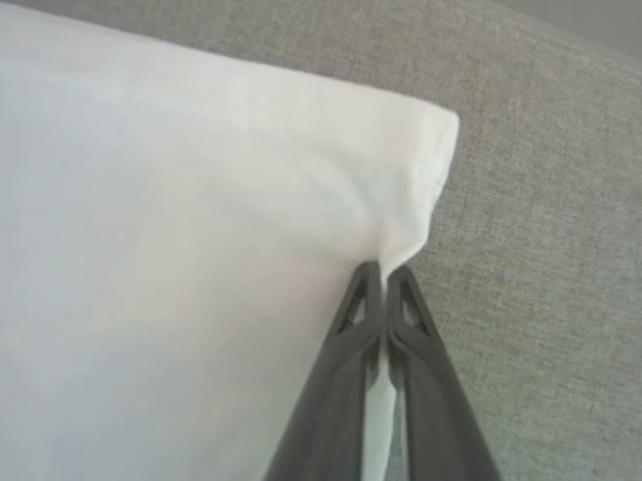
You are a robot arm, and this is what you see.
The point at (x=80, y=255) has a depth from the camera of 0.116 meters.
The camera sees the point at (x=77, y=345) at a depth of 0.110 meters.
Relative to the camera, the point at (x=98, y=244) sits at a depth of 0.116 meters.
